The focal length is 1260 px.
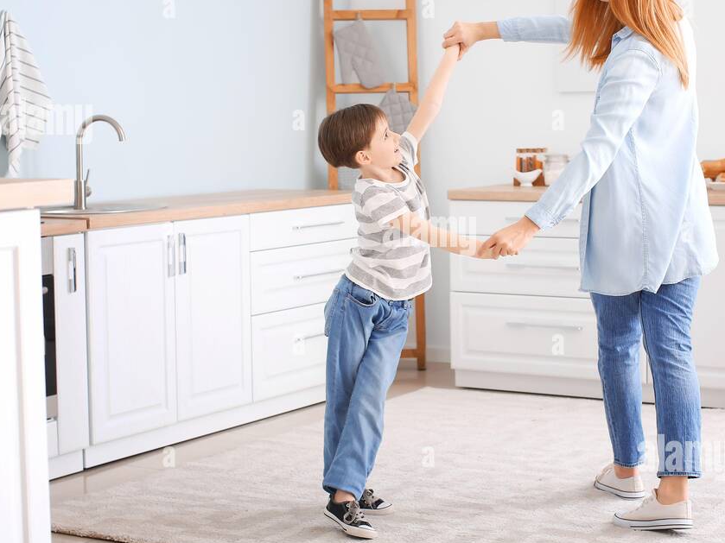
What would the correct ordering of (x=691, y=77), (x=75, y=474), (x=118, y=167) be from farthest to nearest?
(x=118, y=167) > (x=75, y=474) > (x=691, y=77)

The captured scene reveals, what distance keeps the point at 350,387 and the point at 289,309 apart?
4.95ft

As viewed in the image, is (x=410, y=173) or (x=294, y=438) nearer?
(x=410, y=173)

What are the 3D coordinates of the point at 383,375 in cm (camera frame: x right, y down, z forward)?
(5, 25, 296)

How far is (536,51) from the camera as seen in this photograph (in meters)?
5.19

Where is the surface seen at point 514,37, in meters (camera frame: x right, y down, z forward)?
(0.38, -0.59, 3.16)

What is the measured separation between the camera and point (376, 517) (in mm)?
3115

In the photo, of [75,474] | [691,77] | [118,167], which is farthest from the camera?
[118,167]

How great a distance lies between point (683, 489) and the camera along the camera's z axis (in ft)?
9.53

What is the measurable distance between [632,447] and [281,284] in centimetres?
163

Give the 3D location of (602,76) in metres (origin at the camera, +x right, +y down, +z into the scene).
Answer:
(0.54, -0.44, 2.80)

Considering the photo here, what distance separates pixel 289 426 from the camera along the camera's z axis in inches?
169

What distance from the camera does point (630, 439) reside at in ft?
10.4

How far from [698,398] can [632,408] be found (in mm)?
314

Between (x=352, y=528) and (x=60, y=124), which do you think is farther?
(x=60, y=124)

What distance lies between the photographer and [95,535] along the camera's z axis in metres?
3.08

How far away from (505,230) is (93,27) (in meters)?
2.21

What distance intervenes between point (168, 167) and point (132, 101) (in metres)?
0.29

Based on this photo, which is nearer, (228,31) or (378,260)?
(378,260)

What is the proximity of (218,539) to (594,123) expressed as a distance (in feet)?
4.29

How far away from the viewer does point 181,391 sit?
4.05 metres

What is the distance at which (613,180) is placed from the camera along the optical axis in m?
2.81

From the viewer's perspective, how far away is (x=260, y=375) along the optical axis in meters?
4.36
